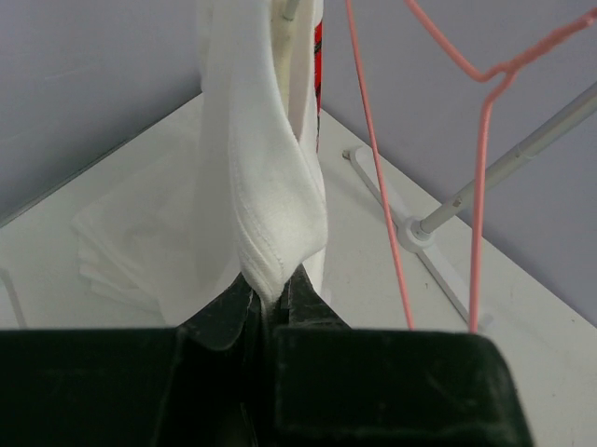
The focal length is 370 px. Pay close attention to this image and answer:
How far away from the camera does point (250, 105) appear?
11.9cm

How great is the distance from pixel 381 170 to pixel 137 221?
1.371ft

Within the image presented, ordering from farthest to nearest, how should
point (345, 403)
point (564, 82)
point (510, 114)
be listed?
point (510, 114) → point (564, 82) → point (345, 403)

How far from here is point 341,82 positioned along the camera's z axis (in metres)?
0.652

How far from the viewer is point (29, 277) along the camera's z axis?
435 millimetres

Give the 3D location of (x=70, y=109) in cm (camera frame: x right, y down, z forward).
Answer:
(-28.6, -15.2, 46.8)

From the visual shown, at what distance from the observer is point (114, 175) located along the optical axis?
0.525m

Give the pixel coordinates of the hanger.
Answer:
(291, 8)

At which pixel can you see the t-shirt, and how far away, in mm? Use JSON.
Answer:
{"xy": [266, 196], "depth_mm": 119}

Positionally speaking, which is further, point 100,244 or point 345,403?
point 100,244

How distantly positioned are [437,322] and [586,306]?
31.5 centimetres

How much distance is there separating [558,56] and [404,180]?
0.278 metres

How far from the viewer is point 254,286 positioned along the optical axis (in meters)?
0.111

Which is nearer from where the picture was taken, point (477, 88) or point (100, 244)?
point (100, 244)

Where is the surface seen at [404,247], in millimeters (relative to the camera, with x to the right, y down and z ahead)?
(192, 34, 622)

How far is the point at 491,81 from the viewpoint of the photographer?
0.509 meters

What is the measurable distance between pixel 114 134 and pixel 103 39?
0.166 metres

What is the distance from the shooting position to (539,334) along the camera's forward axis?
24.62 inches

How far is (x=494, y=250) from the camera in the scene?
676 millimetres
